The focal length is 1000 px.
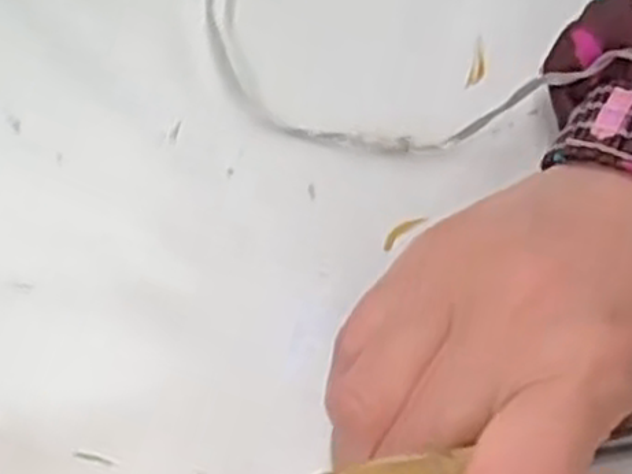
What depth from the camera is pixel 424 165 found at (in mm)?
323

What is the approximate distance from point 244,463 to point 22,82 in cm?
16.4

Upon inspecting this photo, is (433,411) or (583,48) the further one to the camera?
(583,48)

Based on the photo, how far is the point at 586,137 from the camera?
0.267 m

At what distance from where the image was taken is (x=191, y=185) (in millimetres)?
337

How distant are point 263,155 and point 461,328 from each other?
13.5 centimetres

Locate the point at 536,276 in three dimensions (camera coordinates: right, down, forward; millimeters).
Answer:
(49, 9, 219)

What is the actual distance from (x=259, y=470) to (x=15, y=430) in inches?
2.90

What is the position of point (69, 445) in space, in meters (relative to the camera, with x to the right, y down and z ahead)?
(-0.070, 0.059, 0.305)

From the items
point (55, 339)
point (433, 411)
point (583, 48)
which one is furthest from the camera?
point (55, 339)

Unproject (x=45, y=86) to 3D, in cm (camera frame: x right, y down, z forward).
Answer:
(-9.6, -5.4, 36.6)

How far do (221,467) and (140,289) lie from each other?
6.2cm

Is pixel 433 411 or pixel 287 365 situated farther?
pixel 287 365

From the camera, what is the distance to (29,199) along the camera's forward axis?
344mm

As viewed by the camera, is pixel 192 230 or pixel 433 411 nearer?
pixel 433 411

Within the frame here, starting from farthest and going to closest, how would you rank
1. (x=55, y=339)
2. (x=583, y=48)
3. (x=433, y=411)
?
1. (x=55, y=339)
2. (x=583, y=48)
3. (x=433, y=411)

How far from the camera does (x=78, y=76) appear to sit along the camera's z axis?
36.7 centimetres

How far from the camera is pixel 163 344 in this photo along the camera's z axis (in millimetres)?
313

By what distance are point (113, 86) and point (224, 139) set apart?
5.0 centimetres

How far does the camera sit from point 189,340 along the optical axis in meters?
0.313

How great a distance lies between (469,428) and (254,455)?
9.8cm

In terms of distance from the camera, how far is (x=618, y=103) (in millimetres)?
265

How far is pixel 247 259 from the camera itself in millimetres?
322
